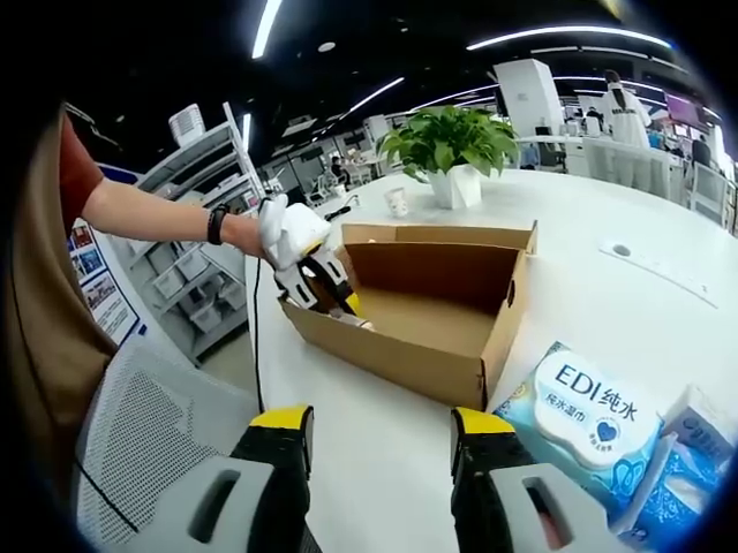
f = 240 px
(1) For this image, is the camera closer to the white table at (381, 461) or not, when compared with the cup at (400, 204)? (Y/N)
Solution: Y
